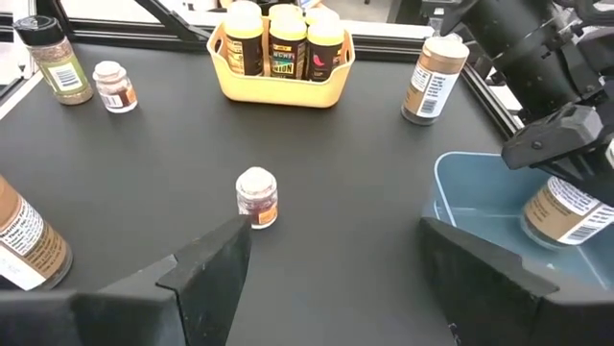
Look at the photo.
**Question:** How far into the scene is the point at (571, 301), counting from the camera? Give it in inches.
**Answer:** ~2.2 in

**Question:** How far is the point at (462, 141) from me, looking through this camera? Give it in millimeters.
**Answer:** ~454 mm

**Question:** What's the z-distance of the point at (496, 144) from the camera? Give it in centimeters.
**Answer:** ~45.6 cm

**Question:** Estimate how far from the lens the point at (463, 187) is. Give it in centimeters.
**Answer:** ~33.9 cm

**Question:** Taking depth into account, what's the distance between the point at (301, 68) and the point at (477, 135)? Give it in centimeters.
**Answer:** ~28.2 cm

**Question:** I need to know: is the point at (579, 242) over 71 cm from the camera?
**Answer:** no

